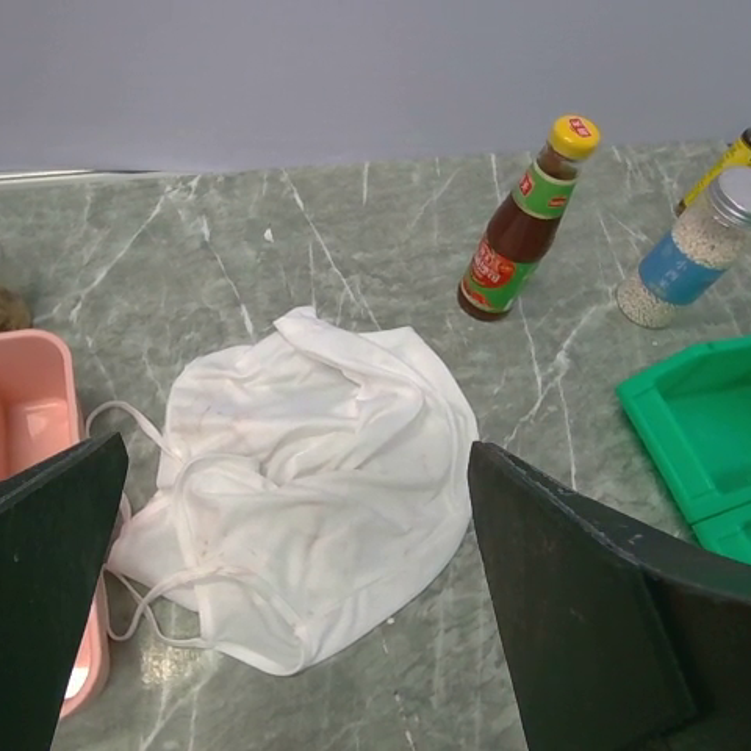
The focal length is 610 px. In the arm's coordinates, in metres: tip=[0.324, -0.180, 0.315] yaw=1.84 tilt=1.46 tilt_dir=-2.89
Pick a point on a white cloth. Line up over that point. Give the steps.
White cloth: at (310, 507)
Where the gripper would land: (245, 652)
Error right in the image: about 0.036 m
Error up in the image: about 0.090 m
Image right, in the arm's axes = (cos(yaw), sin(yaw)) = (cos(1.84), sin(1.84)) = (-0.266, 0.964)
Image up, in the arm's axes = (-sin(yaw), cos(yaw)) = (-0.964, -0.266)
Move = error right * image right + error up * image up = 0.036 * (-0.266, 0.964) + 0.090 * (-0.964, -0.266) = (-0.096, 0.011) m
Goal = tip + move = (0.324, -0.180) + (-0.096, 0.011) = (0.228, -0.169) m
Length of the move = sqrt((-0.096)^2 + 0.011^2) = 0.097 m
Lined up before moving (within 0.02 m)? 0.097 >= 0.02, so no
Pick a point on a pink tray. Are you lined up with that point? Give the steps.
Pink tray: at (25, 421)
Where the gripper would land: (245, 652)
Error right in the image: about -0.176 m
Error up in the image: about 0.153 m
Image right, in the arm's axes = (cos(yaw), sin(yaw)) = (cos(1.84), sin(1.84)) = (-0.266, 0.964)
Image up, in the arm's axes = (-sin(yaw), cos(yaw)) = (-0.964, -0.266)
Move = error right * image right + error up * image up = -0.176 * (-0.266, 0.964) + 0.153 * (-0.964, -0.266) = (-0.101, -0.210) m
Goal = tip + move = (0.324, -0.180) + (-0.101, -0.210) = (0.223, -0.390) m
Length of the move = sqrt((-0.101)^2 + (-0.210)^2) = 0.233 m
Lined up (within 0.02 m)? 0.233 >= 0.02, so no
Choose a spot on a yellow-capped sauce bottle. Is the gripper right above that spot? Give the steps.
Yellow-capped sauce bottle: at (518, 235)
Where the gripper would land: (245, 652)
Error right in the image: about 0.183 m
Error up in the image: about 0.288 m
Image right, in the arm's axes = (cos(yaw), sin(yaw)) = (cos(1.84), sin(1.84)) = (-0.266, 0.964)
Image up, in the arm's axes = (-sin(yaw), cos(yaw)) = (-0.964, -0.266)
Move = error right * image right + error up * image up = 0.183 * (-0.266, 0.964) + 0.288 * (-0.964, -0.266) = (-0.326, 0.100) m
Goal = tip + move = (0.324, -0.180) + (-0.326, 0.100) = (-0.002, -0.080) m
Length of the move = sqrt((-0.326)^2 + 0.100^2) = 0.341 m
Lined up (within 0.02 m)? 0.341 >= 0.02, so no
